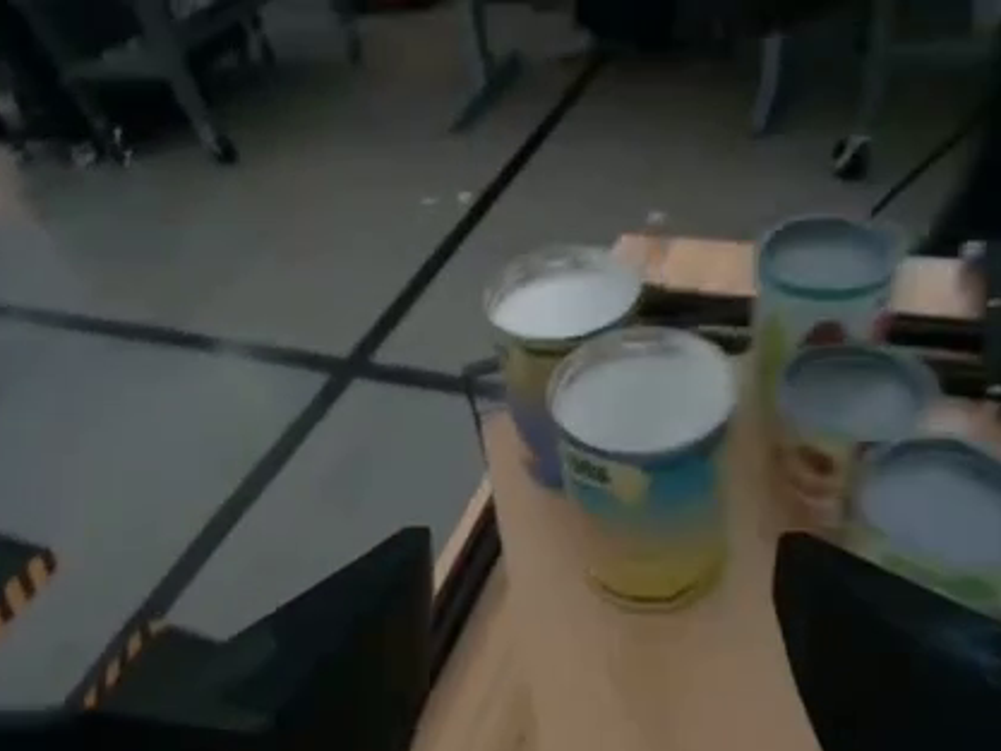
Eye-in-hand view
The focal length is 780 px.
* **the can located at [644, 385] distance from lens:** 28.6 centimeters
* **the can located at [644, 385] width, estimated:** 5.5 centimeters
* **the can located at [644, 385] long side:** 11.4 centimeters
